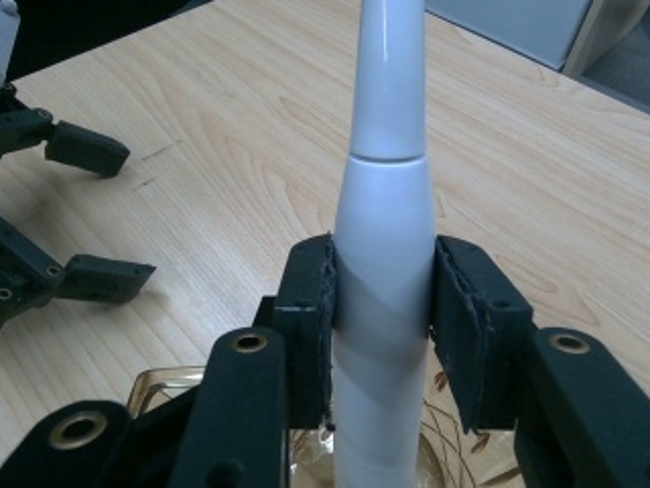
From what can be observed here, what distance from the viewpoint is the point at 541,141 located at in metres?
0.29

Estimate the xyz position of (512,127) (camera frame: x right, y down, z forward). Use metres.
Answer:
(0.132, -0.082, 0.302)

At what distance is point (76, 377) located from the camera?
0.21m

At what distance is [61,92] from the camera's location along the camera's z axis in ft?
1.09

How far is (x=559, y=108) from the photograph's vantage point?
1.029 feet

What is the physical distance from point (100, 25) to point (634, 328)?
1468mm

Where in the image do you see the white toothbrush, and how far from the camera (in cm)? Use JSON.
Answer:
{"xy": [382, 253], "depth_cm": 9.0}

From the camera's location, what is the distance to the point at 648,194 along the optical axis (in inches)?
10.40

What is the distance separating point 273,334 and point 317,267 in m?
0.02

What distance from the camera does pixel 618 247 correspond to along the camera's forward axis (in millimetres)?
241

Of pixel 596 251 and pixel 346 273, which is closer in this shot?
pixel 346 273

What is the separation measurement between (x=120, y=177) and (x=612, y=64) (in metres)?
1.52

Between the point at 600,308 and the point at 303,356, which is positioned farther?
the point at 600,308

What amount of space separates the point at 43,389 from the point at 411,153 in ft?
0.67

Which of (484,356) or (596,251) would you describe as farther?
(596,251)

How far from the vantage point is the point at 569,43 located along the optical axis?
114.5 cm

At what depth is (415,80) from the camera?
0.09 metres

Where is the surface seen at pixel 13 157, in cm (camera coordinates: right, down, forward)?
(-20.1, -5.6, 29.2)
